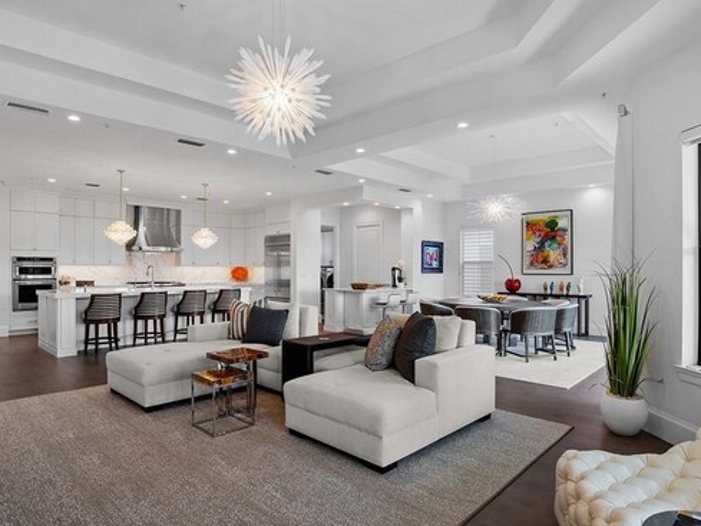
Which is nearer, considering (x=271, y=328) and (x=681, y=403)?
(x=681, y=403)

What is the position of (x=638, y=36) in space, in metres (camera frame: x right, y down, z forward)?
(1.99, -1.57, 3.21)

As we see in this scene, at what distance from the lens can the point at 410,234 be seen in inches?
400

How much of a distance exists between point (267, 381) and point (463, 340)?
83.3 inches

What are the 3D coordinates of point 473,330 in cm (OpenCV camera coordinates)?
(110, 61, 409)

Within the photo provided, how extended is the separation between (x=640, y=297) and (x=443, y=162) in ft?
18.4

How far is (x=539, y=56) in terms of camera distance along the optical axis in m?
3.99

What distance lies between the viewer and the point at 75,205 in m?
9.54

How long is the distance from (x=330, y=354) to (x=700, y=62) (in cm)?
375

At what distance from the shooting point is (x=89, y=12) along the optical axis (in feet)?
11.8

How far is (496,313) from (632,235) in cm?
280

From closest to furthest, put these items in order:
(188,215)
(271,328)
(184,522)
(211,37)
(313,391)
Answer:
(184,522) < (313,391) < (211,37) < (271,328) < (188,215)

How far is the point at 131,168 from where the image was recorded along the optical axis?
7.03m

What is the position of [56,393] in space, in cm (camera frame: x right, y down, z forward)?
(-304, 135, 459)

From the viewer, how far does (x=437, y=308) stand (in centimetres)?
585

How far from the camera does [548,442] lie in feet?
11.6

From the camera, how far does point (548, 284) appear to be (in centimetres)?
921

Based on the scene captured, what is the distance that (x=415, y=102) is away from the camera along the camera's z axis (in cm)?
496

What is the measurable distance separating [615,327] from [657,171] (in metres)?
1.30

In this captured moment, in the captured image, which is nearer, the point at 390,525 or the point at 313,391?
the point at 390,525

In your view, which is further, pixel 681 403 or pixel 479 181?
pixel 479 181

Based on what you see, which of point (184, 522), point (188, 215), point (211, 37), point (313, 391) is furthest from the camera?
point (188, 215)

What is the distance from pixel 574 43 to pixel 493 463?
10.7 feet
